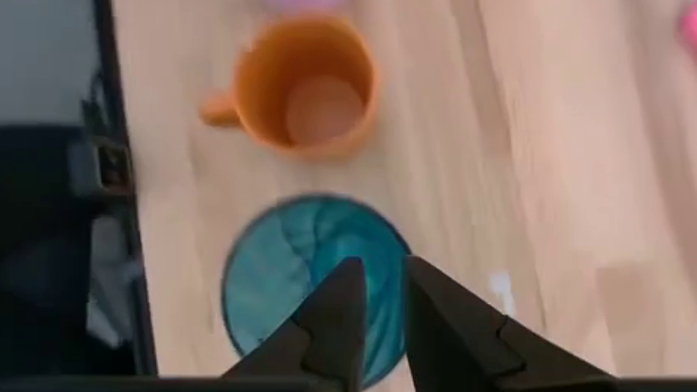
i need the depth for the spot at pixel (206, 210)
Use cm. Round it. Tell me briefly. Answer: 43 cm from the camera.
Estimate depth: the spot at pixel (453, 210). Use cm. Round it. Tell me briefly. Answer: About 36 cm from the camera.
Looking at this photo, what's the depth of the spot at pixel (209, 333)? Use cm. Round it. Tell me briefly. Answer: It's about 42 cm away.
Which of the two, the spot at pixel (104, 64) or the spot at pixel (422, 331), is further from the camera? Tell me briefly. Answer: I think the spot at pixel (104, 64).
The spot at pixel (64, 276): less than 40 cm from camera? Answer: No.
